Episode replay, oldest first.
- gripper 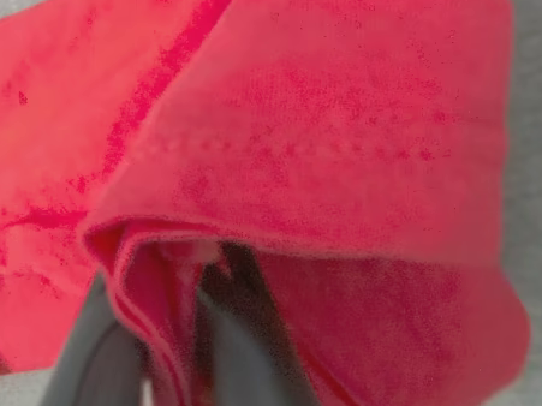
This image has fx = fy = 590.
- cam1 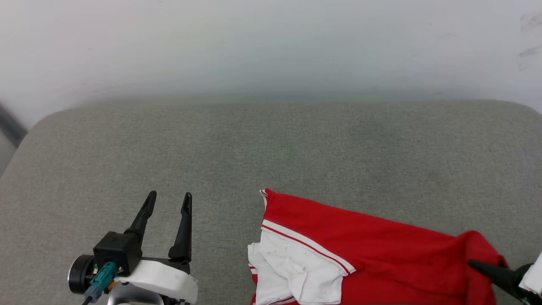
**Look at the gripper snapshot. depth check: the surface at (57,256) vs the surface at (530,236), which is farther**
the surface at (57,256)

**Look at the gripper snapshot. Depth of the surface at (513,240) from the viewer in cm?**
14.4 cm

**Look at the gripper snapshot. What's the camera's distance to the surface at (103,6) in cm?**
18.5 cm

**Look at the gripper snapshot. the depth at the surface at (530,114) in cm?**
13.7 cm

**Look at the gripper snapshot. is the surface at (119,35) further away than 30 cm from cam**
no

